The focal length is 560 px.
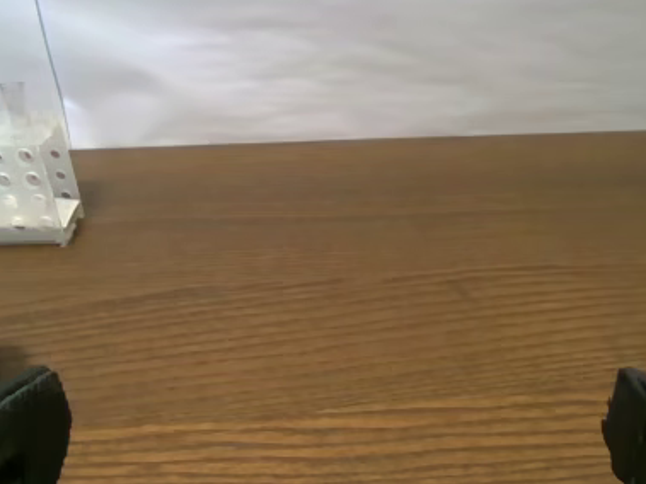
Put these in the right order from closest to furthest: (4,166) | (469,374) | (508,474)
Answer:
(508,474)
(469,374)
(4,166)

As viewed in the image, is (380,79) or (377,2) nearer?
(377,2)

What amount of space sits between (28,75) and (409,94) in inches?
15.54

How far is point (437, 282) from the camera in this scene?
0.408m

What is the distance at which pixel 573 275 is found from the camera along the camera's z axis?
0.413 meters

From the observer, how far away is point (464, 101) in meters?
0.616

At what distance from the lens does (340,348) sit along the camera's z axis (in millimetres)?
351

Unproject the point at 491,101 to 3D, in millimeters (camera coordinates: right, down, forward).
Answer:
(190, -159, 619)

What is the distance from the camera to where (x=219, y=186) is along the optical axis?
534 mm

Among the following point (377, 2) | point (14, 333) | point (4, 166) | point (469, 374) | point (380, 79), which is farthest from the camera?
point (380, 79)

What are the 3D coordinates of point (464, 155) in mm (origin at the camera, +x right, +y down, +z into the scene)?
(151, -92, 588)

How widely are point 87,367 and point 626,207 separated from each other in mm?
460

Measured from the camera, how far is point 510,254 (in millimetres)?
437

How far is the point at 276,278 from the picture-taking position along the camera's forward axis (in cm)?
41.3

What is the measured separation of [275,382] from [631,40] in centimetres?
54.3

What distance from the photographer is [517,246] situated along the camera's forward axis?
446 millimetres

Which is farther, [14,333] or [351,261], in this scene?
[351,261]

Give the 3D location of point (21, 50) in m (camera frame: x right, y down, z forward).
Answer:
(-0.296, -0.189, 0.547)

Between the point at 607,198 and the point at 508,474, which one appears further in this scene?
the point at 607,198

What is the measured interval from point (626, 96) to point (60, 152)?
0.595m

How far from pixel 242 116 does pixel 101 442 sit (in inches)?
15.54

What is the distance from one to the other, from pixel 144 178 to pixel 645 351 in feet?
1.473

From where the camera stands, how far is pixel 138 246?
17.64 inches
